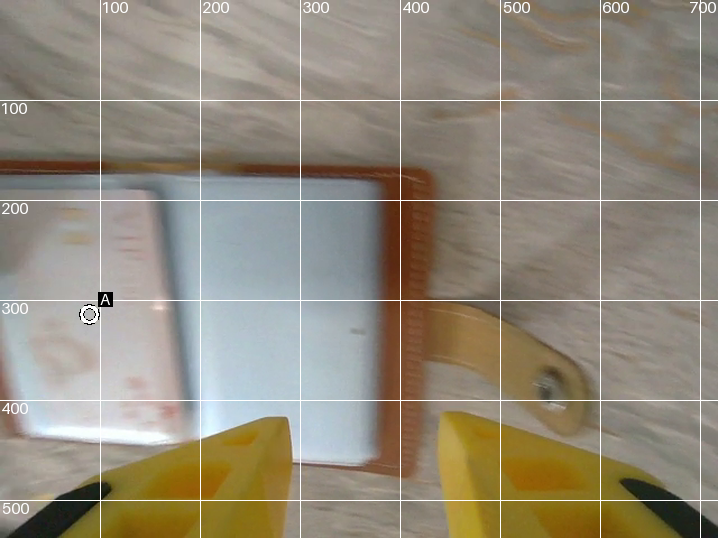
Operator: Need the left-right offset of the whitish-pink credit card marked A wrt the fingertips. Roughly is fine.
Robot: Left 88 millimeters
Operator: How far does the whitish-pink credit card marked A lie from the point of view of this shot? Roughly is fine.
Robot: 141 millimeters
